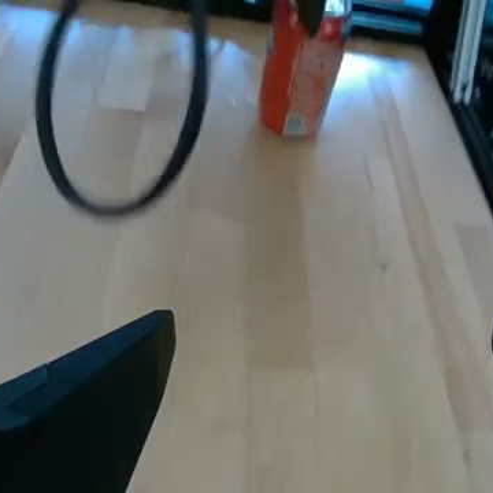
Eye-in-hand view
<question>Work out how the tool tip must move in its own frame to touch the red can at pixel (304, 59). Reply in plain English.</question>
<answer>About 0.0 in left, 3.1 in up and 11.4 in forward.</answer>
